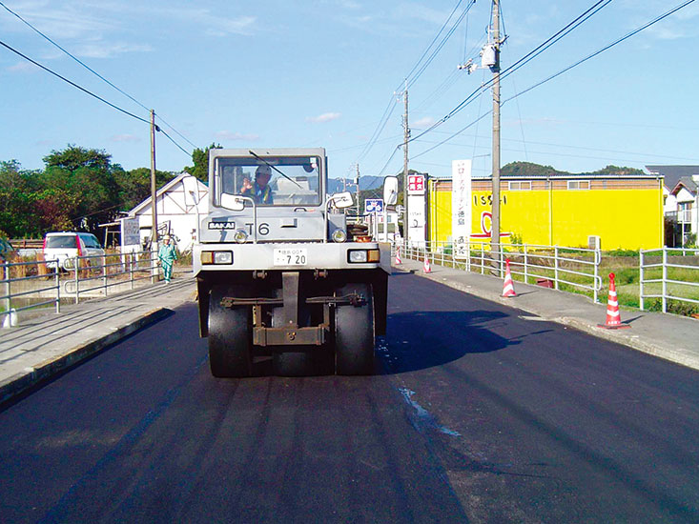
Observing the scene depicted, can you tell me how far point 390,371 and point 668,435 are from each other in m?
3.64

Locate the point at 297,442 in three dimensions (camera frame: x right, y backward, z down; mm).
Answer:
(-439, -5707, 1511)

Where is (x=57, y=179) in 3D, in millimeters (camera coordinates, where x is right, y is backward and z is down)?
(-8673, -20207, -2451)

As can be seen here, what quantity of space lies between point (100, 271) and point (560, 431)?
19783 millimetres

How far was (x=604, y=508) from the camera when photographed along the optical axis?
4.29 m

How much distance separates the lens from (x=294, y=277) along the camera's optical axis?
7.48 metres

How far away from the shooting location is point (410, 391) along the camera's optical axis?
752cm

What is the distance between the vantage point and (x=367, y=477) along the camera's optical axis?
4.87 metres

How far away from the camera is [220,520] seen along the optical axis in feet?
13.7

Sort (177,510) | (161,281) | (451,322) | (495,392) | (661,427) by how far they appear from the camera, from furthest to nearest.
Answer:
1. (161,281)
2. (451,322)
3. (495,392)
4. (661,427)
5. (177,510)

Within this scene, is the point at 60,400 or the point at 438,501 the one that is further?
the point at 60,400

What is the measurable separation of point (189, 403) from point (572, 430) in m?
3.77

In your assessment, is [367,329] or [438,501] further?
[367,329]

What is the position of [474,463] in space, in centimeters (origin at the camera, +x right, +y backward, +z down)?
(94, -516, 152)

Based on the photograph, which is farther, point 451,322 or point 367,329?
point 451,322

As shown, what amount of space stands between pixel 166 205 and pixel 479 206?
2323 centimetres

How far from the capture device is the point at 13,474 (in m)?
5.08

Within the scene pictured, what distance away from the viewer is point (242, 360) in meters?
7.89

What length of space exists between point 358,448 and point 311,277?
2.67 m

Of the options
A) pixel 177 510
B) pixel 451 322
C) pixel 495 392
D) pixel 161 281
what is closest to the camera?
pixel 177 510

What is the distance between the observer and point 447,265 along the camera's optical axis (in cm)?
3412

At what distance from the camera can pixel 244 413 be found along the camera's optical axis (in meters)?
6.62

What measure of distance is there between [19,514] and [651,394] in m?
5.93
